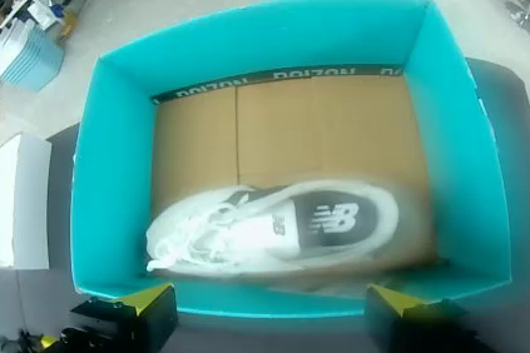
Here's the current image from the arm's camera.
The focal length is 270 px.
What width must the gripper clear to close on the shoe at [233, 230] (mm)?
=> Something like 82 mm.
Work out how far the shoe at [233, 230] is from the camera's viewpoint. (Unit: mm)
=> Close to 245 mm.
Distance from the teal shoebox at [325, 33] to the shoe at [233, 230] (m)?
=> About 0.240 m.
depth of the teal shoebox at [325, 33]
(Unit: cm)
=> The camera is 26.1 cm from the teal shoebox at [325, 33].
